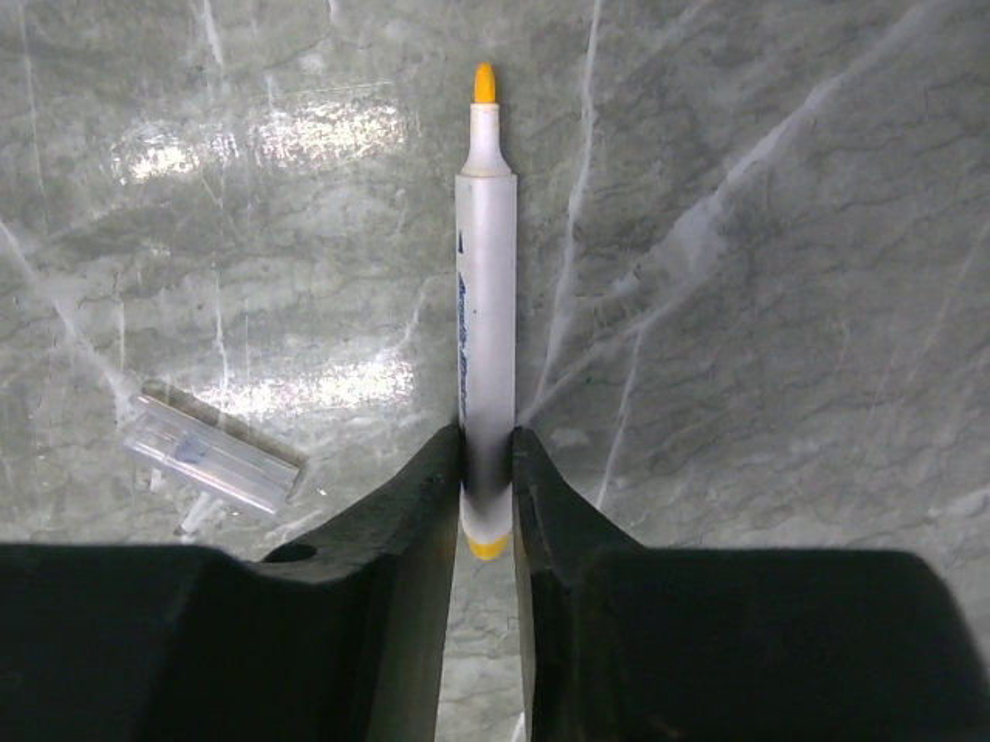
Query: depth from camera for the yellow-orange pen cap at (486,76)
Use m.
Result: That's 0.12 m.
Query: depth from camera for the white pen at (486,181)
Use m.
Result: That's 0.12 m.
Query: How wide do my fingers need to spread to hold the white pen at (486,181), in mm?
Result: I'd estimate 12 mm.
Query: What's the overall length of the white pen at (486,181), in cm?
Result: around 11 cm
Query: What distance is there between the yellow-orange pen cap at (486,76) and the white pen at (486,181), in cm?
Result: approx 2 cm
